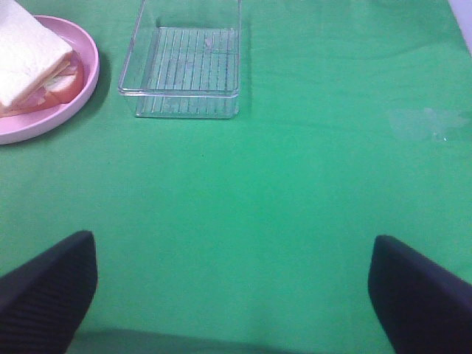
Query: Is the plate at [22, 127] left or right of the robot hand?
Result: Left.
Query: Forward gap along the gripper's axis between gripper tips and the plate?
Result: Roughly 12.1 inches.
